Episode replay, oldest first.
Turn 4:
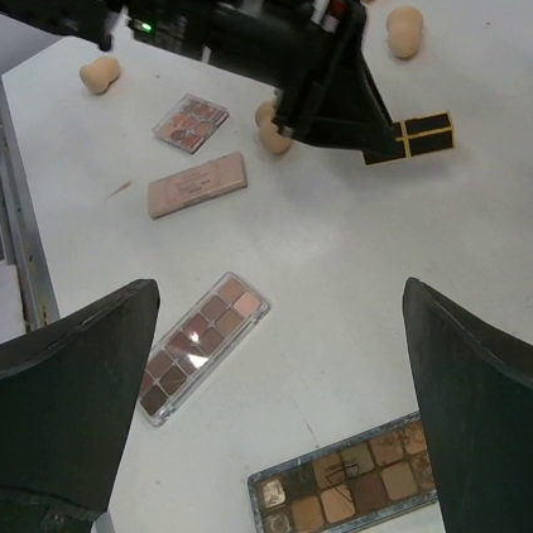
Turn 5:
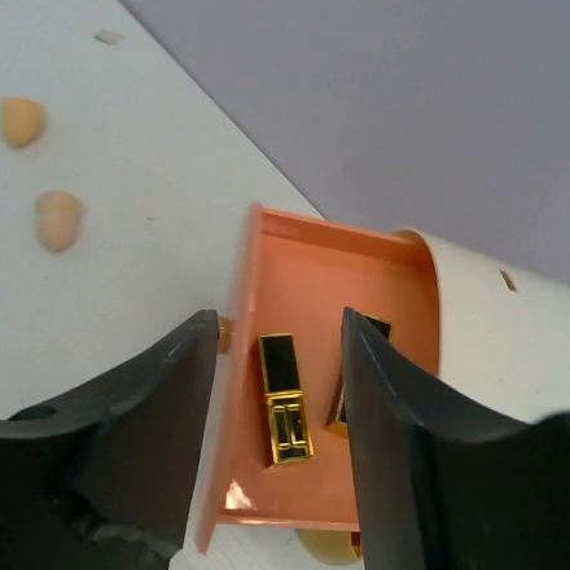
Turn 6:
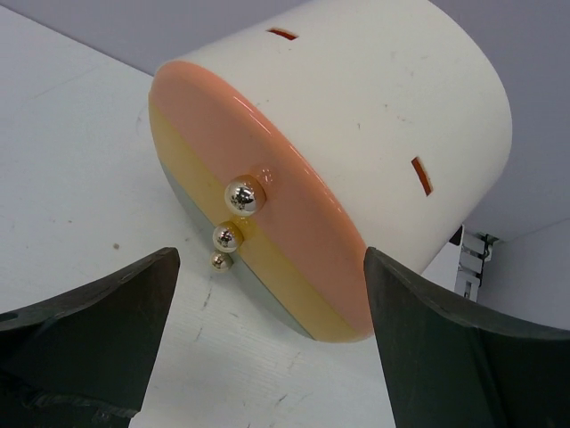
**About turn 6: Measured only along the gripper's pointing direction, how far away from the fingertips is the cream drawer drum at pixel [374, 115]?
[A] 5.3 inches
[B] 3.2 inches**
[B] 3.2 inches

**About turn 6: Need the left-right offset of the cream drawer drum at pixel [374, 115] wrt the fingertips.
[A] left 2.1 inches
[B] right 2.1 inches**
[B] right 2.1 inches

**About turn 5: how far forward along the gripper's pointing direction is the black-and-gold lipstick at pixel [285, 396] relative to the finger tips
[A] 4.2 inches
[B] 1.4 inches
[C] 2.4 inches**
[B] 1.4 inches

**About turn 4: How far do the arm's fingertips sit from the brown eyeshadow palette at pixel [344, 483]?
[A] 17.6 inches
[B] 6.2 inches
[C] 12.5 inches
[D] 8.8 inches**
[D] 8.8 inches

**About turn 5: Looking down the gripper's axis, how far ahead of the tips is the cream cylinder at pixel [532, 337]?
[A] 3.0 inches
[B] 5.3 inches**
[A] 3.0 inches

